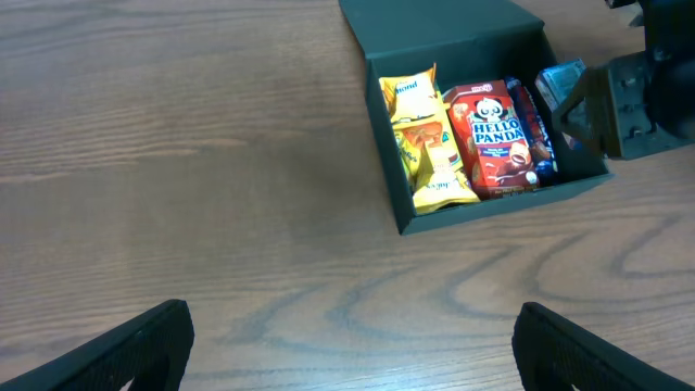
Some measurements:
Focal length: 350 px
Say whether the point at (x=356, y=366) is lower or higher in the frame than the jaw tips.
lower

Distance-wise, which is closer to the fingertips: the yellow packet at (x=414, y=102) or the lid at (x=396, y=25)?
yellow packet

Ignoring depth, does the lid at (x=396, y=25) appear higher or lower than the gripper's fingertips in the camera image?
higher

